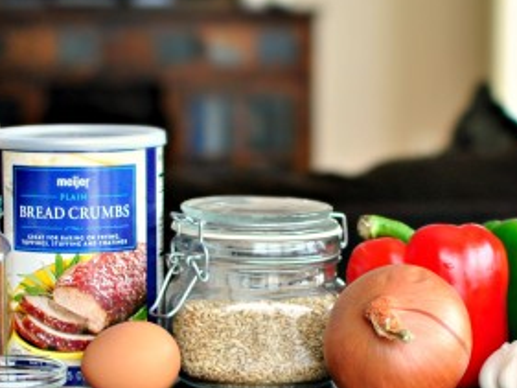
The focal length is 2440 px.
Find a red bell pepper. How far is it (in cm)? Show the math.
Position in the image: (457, 269)
Edges: (372, 214), (506, 337)
Span in the image = √((506 - 372)² + (337 - 214)²) = 182 px
True span ≈ 10.7 cm
Depth = focal length · true span / span in the image = 2440 · 10.7 / 182 = 143.5 cm
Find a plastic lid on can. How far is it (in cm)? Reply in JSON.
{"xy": [76, 136], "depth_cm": 142.4}
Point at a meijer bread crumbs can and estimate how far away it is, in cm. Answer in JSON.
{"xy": [78, 232], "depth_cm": 138.1}
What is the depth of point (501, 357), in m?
1.39
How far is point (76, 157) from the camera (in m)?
1.38
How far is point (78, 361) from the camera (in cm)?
138.8
